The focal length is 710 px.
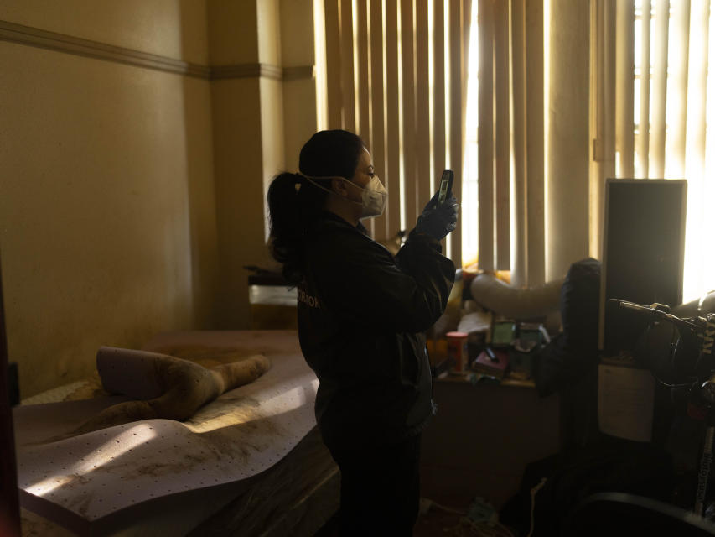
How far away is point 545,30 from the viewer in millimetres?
3104

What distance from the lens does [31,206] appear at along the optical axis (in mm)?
2584

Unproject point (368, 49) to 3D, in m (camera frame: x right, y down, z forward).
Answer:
(0.05, -1.05, 3.40)

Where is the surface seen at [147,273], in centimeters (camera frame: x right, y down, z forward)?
(-94, 2, 316)

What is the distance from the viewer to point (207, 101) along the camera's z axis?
3550mm

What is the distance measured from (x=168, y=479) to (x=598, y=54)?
2464 mm

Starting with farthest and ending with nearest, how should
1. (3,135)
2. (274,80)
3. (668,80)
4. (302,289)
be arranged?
(274,80)
(668,80)
(3,135)
(302,289)

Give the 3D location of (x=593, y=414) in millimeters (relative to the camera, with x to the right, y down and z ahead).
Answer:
(916, 565, 2734)

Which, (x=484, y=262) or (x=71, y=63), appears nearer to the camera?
(x=71, y=63)

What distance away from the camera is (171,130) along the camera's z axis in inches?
129

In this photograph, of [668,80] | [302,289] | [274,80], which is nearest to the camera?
[302,289]

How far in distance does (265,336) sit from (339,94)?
1275 millimetres

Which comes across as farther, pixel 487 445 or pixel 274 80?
pixel 274 80

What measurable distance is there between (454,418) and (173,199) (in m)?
1.62

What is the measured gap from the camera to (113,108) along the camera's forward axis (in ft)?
9.60

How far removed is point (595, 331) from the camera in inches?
103

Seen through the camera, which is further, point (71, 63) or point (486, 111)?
point (486, 111)

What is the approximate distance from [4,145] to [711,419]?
2.36 m

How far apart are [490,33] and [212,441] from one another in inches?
87.1

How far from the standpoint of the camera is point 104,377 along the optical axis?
2.25 meters

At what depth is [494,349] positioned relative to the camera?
9.85 ft

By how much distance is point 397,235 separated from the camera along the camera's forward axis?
3.35m

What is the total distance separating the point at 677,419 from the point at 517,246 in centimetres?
105
